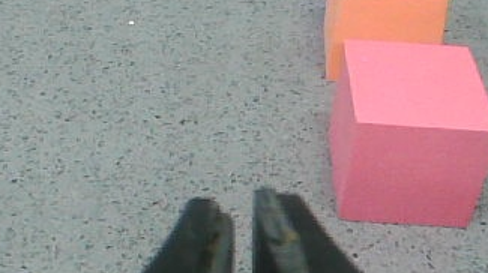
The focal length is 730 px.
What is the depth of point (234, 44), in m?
0.45
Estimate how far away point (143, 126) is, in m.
0.38
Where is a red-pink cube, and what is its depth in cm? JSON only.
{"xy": [415, 131], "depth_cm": 30.4}
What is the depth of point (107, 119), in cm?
38.6
